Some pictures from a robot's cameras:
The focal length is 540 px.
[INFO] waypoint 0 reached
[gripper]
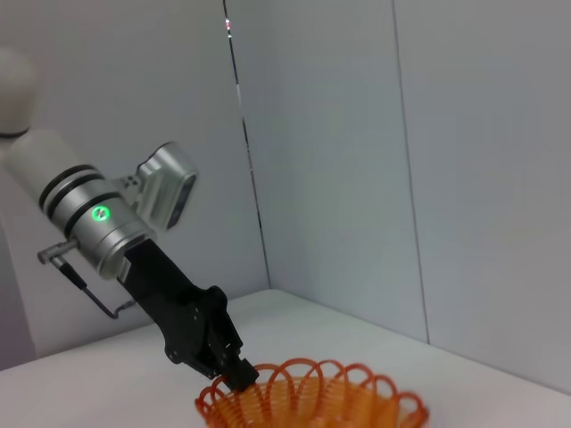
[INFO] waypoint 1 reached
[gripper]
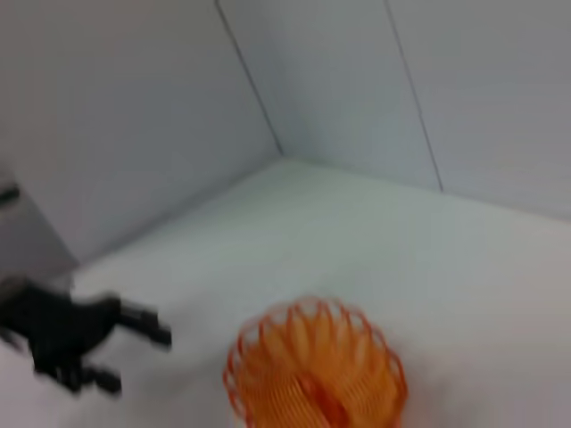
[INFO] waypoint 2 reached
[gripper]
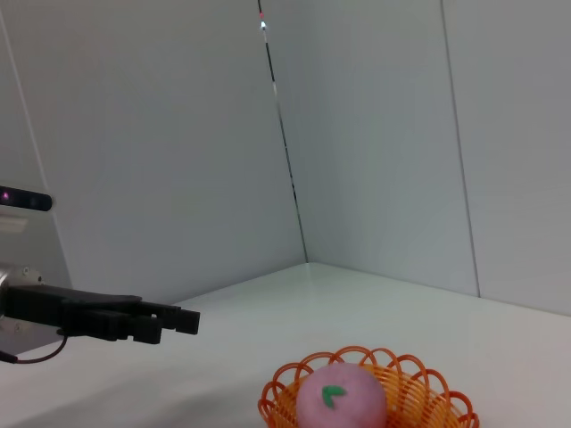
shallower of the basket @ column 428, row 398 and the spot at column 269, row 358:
basket @ column 428, row 398
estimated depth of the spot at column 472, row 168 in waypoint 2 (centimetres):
61.1
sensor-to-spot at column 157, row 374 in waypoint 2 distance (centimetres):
60.4
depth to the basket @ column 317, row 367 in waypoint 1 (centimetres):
46.3
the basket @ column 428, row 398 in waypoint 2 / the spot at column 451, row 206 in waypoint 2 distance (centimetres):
31.6
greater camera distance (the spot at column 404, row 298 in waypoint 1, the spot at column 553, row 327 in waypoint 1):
spot at column 404, row 298 in waypoint 1
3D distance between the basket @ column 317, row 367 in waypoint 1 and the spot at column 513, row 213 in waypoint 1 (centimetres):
26.5
